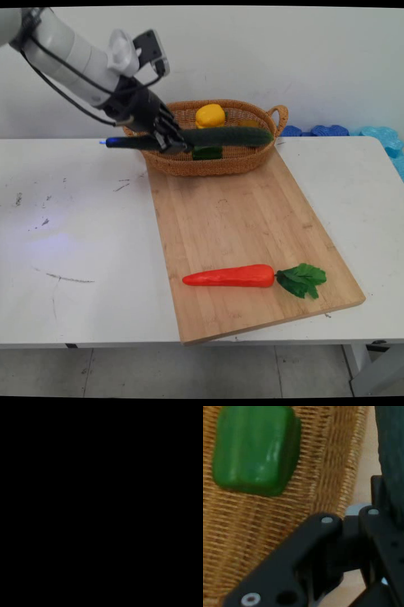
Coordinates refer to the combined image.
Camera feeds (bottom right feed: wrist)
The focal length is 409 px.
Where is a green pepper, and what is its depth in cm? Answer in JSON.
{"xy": [256, 448], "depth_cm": 32.6}
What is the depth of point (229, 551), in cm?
36.2
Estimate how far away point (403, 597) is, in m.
0.095
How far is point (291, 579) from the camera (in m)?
0.110
